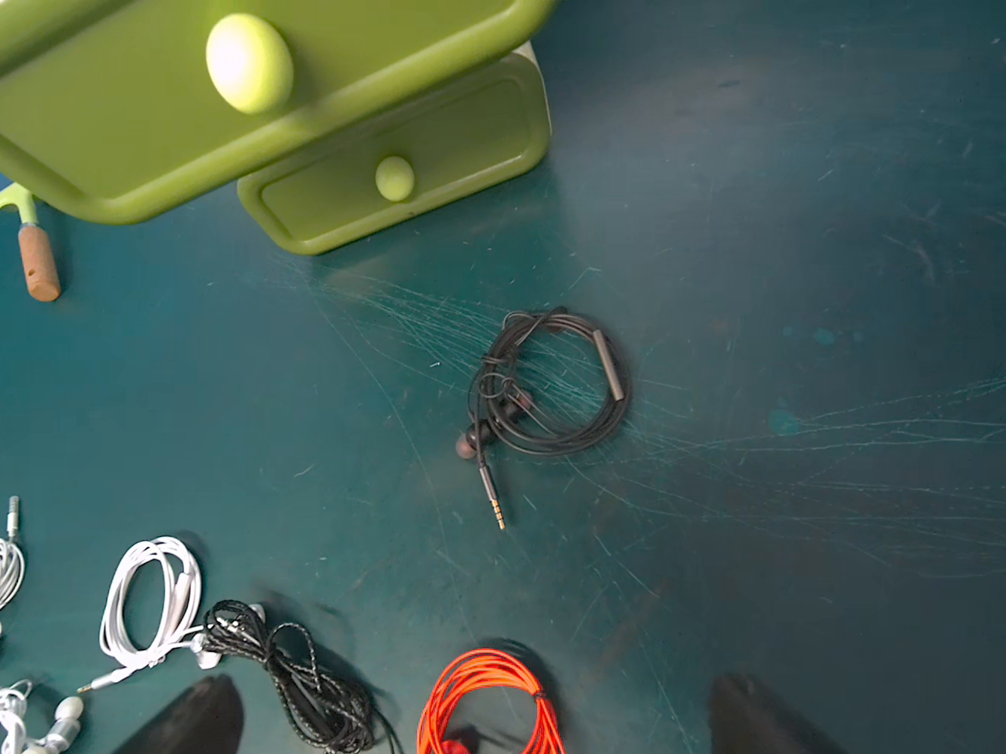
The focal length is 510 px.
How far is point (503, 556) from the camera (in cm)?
24.9
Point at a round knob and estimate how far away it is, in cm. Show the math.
Pixel: (249, 61)
Edges: (211, 78), (286, 47)
Size in the image = sqrt((286 - 211)^2 + (78 - 47)^2) = 81 px
Physical size ≈ 2.3 cm
Depth = focal length * physical size / size in the image = 510 * 2.3 / 81 = 14.5 cm
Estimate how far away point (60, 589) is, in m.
0.331
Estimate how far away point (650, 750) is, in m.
0.200
